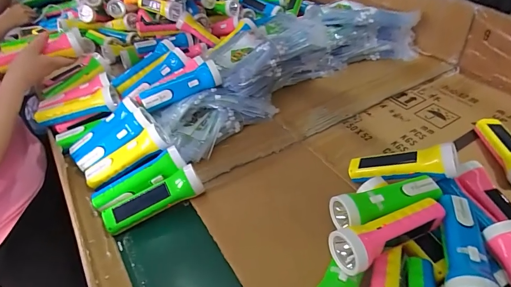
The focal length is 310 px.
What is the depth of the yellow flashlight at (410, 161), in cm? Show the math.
Endpoints: (348, 166), (458, 160)
Real span ≈ 18.0 cm
Span in pixels = √((458 - 348)² + (166 - 160)²) = 110 px
Distance = focal length × real span / span in pixels = 310 × 18.0 / 110 = 50.7 cm
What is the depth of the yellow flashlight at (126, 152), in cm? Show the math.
Endpoints: (85, 178), (160, 134)
Real span ≈ 16.1 cm
Span in pixels = √((160 - 85)² + (178 - 134)²) = 87 px
Distance = focal length × real span / span in pixels = 310 × 16.1 / 87 = 57.4 cm
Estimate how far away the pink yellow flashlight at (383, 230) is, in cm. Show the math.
Endpoints: (330, 254), (445, 214)
Real span ≈ 15.7 cm
Span in pixels = √((445 - 330)² + (254 - 214)²) = 122 px
Distance = focal length × real span / span in pixels = 310 × 15.7 / 122 = 39.9 cm
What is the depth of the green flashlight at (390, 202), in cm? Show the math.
Endpoints: (330, 214), (440, 188)
Real span ≈ 16.3 cm
Span in pixels = √((440 - 330)² + (214 - 188)²) = 113 px
Distance = focal length × real span / span in pixels = 310 × 16.3 / 113 = 44.7 cm
